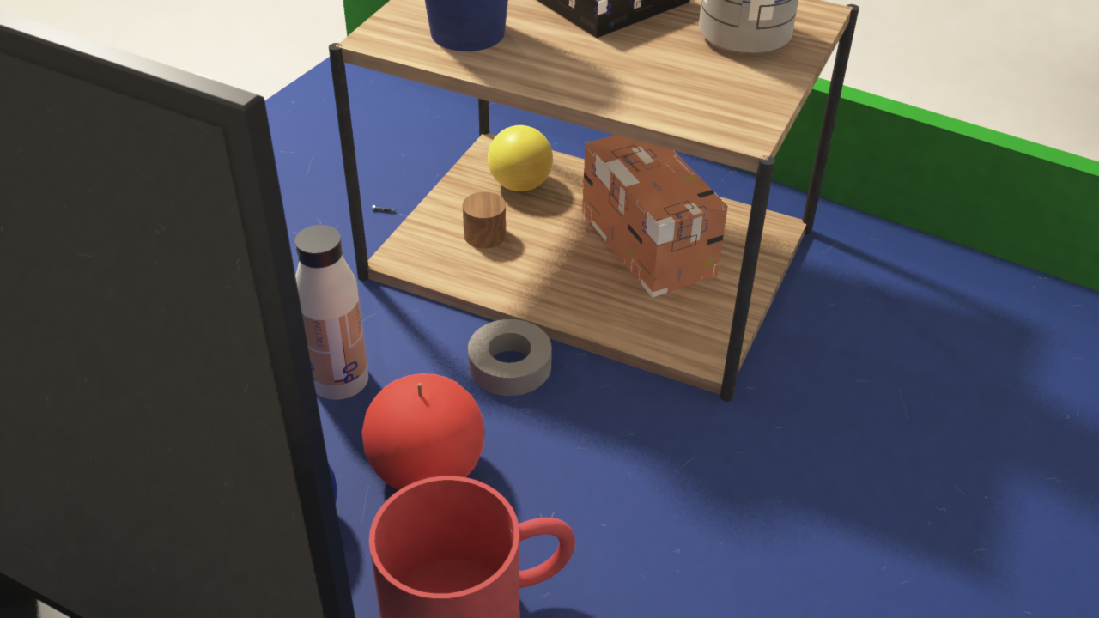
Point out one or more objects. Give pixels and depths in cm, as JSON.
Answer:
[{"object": "cylinder", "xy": [484, 220], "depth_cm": 94.3}, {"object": "bottle", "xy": [330, 313], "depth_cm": 79.4}]

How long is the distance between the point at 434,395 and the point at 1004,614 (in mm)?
383

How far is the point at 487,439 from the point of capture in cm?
82.4

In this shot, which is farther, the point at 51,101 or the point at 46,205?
the point at 46,205

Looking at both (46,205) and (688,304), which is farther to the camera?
(688,304)

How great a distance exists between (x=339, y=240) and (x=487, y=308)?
0.556 feet

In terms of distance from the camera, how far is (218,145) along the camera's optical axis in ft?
1.04

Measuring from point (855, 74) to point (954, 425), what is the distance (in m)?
2.21

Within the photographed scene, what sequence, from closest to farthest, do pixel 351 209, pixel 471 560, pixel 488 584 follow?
pixel 488 584, pixel 471 560, pixel 351 209

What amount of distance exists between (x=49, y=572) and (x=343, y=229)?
0.46 meters

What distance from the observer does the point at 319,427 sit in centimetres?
39.5

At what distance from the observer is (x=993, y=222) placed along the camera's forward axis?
966 millimetres

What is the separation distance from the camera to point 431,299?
3.058 ft

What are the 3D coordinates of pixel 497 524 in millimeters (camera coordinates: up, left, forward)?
(-130, 31, 699)

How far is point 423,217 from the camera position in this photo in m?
0.99

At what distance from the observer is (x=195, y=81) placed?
0.31 m

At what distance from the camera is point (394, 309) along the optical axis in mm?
923

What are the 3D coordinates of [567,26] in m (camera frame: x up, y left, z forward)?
(0.203, -0.013, 0.834)
